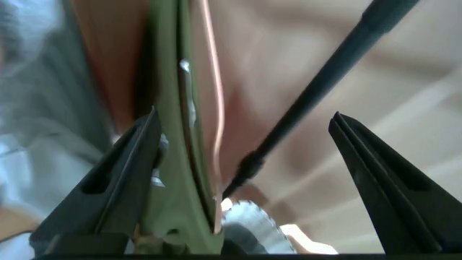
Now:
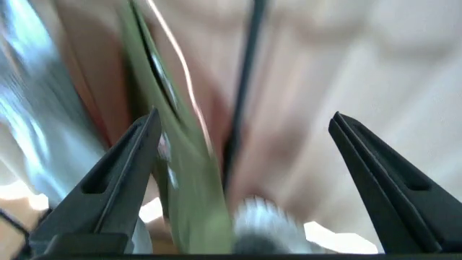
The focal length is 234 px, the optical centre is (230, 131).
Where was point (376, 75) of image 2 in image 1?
[421, 128]
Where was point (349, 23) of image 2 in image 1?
[422, 71]
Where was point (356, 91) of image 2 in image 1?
[392, 136]
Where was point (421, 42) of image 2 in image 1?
out of view
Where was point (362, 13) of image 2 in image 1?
[443, 65]
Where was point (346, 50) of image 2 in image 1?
[403, 97]
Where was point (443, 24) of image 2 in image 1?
out of view
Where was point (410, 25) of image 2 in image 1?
out of view
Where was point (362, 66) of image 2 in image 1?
[411, 115]
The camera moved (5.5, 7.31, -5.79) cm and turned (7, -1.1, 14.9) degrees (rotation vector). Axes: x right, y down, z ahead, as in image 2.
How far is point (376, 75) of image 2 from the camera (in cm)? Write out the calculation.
Match in image 1: (421, 128)
Lens distortion: small
With the camera's turn undone = (421, 128) rotated by (-7, 1.1, -14.9) degrees = (424, 106)
Disparity in x = 424 - 376 = 48 px
Pixels from centre = 424 - 230 = 194 px
Depth = (focal length × move right - pixels from centre × move ahead) / disparity = (234 × 5.5 - 194 × (-5.79)) / 48 = (1287 - (-1123.26)) / 48 = 2410.26 / 48 = 50.2 cm
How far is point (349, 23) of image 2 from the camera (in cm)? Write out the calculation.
Match in image 1: (422, 71)
Lens distortion: small
With the camera's turn undone = (422, 71) rotated by (-7, 1.1, -14.9) degrees = (405, 53)
Disparity in x = 405 - 349 = 56 px
Pixels from centre = 405 - 230 = 175 px
Depth = (focal length × move right - pixels from centre × move ahead) / disparity = (234 × 5.5 - 175 × (-5.79)) / 56 = (1287 - (-1013.25)) / 56 = 2300.25 / 56 = 41.1 cm
